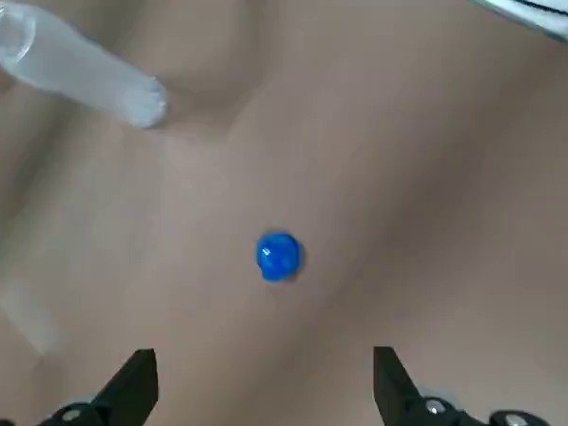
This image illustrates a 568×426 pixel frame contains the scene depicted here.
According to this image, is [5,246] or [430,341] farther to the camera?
[5,246]

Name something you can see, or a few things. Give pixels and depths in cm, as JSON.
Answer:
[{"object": "blue cap", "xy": [279, 255], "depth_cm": 49.5}]

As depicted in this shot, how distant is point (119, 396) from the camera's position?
108mm

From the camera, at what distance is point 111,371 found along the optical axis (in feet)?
2.02

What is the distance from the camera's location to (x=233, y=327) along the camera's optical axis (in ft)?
1.80

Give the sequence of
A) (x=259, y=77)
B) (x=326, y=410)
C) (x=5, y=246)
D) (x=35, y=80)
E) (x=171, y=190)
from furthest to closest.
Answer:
(x=5, y=246)
(x=171, y=190)
(x=259, y=77)
(x=326, y=410)
(x=35, y=80)

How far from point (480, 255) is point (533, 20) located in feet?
0.95

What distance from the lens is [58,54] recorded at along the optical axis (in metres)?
0.45

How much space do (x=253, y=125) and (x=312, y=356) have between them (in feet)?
1.13

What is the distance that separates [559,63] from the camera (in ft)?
1.41

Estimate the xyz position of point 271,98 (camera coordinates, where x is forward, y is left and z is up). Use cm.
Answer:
(54.9, 1.8, 17.0)

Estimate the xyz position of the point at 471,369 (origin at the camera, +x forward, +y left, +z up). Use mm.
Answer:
(442, -230, -192)

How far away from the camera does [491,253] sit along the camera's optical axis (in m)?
0.44

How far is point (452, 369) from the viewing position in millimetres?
448

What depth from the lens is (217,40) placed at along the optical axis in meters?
0.59

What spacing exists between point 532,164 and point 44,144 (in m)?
0.80

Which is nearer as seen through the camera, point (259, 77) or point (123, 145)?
point (259, 77)

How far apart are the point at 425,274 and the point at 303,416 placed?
261 millimetres
